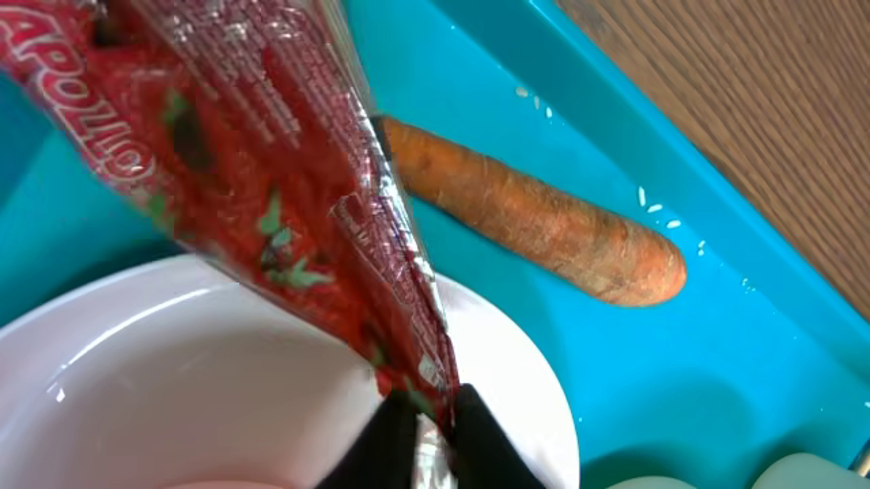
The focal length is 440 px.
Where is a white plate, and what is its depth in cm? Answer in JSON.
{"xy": [204, 381], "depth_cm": 12.0}
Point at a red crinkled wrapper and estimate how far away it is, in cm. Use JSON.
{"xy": [272, 190], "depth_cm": 9.1}
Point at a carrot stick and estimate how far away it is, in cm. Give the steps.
Location: (529, 211)
Edge pixels: (510, 249), (541, 181)
Span in the image = sqrt((541 - 510)^2 + (249 - 181)^2) = 75 px
Physical span: about 2.1 cm
Depth = focal length * physical span / span in the image = 440 * 2.1 / 75 = 12.3 cm
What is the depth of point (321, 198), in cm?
8.9
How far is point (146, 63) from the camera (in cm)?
8.1
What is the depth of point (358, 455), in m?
0.062
